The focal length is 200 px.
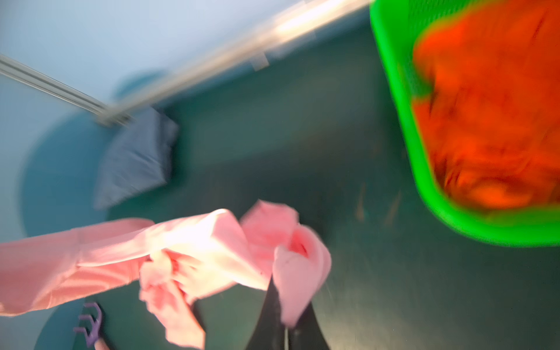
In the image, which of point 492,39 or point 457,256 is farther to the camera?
point 492,39

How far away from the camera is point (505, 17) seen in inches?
11.04

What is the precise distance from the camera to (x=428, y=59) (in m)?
0.322

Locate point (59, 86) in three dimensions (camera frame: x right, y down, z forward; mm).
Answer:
(-673, -222, 597)

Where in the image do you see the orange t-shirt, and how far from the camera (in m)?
[491, 106], 0.259 m

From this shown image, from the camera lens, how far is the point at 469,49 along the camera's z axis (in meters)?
0.302

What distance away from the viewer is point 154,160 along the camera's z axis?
0.525 m

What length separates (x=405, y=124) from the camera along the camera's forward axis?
0.258 metres

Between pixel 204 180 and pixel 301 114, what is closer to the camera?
pixel 301 114

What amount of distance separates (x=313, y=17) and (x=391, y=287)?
0.483 meters

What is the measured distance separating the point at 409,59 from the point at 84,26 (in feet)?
2.284

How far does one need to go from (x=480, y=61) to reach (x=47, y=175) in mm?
1020

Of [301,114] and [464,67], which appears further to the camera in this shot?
[301,114]

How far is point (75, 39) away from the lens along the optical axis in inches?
18.50

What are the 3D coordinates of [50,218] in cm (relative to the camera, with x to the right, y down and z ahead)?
(-65.7, 14.3, 56.1)

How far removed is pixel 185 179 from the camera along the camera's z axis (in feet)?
1.754

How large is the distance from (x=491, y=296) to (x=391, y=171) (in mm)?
177

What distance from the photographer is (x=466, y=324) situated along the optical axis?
0.236 m
